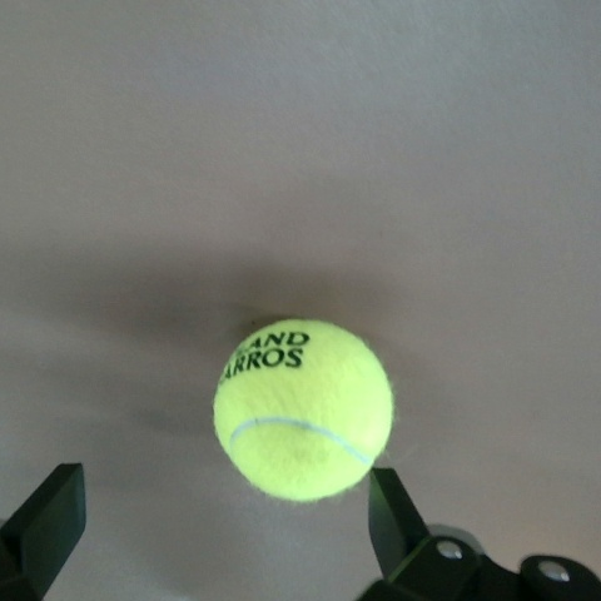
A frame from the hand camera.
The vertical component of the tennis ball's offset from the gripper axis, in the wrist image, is 3 cm up.
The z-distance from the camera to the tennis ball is 16 cm.
